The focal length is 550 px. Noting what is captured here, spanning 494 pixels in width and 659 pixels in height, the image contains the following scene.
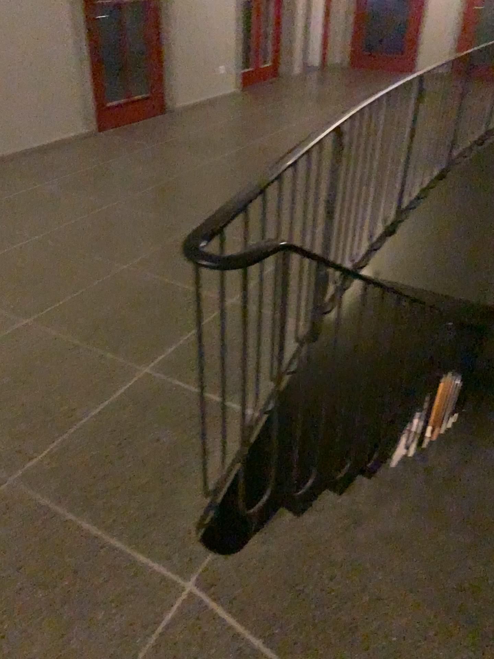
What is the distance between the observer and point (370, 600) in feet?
4.73

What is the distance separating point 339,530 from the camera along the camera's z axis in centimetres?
164

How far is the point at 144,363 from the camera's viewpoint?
7.45ft

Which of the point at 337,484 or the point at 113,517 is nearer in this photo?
the point at 113,517

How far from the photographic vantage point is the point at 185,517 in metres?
1.63

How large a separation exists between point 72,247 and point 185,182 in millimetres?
1305

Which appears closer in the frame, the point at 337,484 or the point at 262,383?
the point at 337,484

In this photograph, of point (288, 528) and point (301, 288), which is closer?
point (288, 528)

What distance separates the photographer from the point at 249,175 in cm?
436

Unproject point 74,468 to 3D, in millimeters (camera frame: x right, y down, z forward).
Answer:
(-557, 475, 1778)

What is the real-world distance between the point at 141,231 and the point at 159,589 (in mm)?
2379

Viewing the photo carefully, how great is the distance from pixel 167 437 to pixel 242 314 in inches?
22.5

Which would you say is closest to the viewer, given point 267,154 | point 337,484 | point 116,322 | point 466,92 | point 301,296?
point 337,484

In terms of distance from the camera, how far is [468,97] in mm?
4289

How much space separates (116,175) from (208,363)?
263cm

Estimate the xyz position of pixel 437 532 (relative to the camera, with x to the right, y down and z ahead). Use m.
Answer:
(0.68, 0.74, 1.93)

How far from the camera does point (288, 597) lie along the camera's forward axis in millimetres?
1419

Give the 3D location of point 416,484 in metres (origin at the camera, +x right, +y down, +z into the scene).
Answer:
(0.75, 0.71, 2.41)

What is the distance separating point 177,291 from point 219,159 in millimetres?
2301

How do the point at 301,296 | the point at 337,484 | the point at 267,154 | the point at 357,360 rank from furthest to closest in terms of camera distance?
the point at 267,154 > the point at 301,296 > the point at 337,484 > the point at 357,360

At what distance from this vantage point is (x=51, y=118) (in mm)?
4883

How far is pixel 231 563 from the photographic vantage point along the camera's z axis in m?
1.50

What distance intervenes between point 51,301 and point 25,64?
9.32ft
